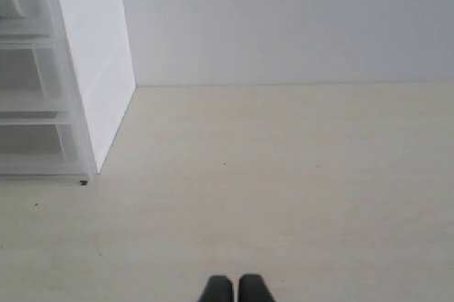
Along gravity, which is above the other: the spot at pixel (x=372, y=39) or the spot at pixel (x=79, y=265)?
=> the spot at pixel (x=372, y=39)
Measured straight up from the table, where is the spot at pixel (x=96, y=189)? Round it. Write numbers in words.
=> zero centimetres
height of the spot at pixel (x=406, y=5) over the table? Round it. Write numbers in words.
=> twelve centimetres
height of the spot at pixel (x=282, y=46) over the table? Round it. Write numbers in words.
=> six centimetres
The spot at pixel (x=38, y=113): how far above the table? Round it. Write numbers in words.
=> eight centimetres
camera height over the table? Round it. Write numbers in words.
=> twenty-seven centimetres
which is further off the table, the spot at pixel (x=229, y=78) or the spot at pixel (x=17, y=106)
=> the spot at pixel (x=17, y=106)
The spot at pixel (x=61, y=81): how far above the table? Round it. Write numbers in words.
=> eleven centimetres
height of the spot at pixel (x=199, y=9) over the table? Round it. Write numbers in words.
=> eleven centimetres
